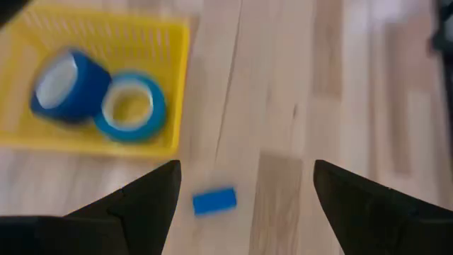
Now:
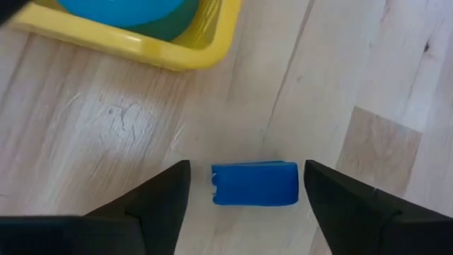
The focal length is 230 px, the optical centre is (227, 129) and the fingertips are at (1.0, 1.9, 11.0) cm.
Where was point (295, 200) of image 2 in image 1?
[235, 204]
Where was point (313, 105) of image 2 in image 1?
[237, 154]
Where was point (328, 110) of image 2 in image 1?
[246, 155]
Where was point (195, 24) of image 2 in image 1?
[165, 134]
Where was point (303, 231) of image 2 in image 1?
[243, 219]
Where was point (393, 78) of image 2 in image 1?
[279, 131]
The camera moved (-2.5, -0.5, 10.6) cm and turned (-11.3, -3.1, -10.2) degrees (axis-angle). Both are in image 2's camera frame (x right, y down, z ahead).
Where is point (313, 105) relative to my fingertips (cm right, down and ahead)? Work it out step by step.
Match in image 1: (237, 154)
Lens distortion: small
With the camera's turn undone = (237, 154) rotated by (11.3, 3.1, 10.2) degrees = (249, 111)
Shift in x = 249 - 313 = -64 px
Pixels from centre = 249 - 227 = 22 px
Depth = (focal length * move right - pixels from centre * move ahead) / shift = (230 * (-2.5) - 22 * 10.6) / (-64) = (-575 - 233.2) / (-64) = -808.2 / (-64) = 12.6 cm
Right of the camera = (x - centre x) * depth / focal length = (313 - 227) * 12.6 / 230 = 4.7 cm
Down from the camera = (y - centre y) * depth / focal length = (105 - 129) * 12.6 / 230 = -1.3 cm
From the fingertips = (right, down, depth) - fingertips = (4.7, -1.3, 12.6) - (1.0, 1.9, 11.0) = (3.7, -3.2, 1.6) cm
Between the fingers? no
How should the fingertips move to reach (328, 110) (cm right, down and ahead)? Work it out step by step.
Match in image 1: (246, 155)
Lens distortion: small
With the camera's turn undone = (246, 155) rotated by (11.3, 3.1, 10.2) degrees = (258, 114)
Shift in x = 258 - 328 = -70 px
Pixels from centre = 258 - 227 = 31 px
Depth = (focal length * move right - pixels from centre * move ahead) / shift = (230 * (-2.5) - 31 * 10.6) / (-70) = (-575 - 328.6) / (-70) = -903.6 / (-70) = 12.9 cm
Right of the camera = (x - centre x) * depth / focal length = (328 - 227) * 12.9 / 230 = 5.7 cm
Down from the camera = (y - centre y) * depth / focal length = (110 - 129) * 12.9 / 230 = -1.1 cm
From the fingertips = (right, down, depth) - fingertips = (5.7, -1.1, 12.9) - (1.0, 1.9, 11.0) = (4.7, -3.0, 1.9) cm
Between the fingers? no
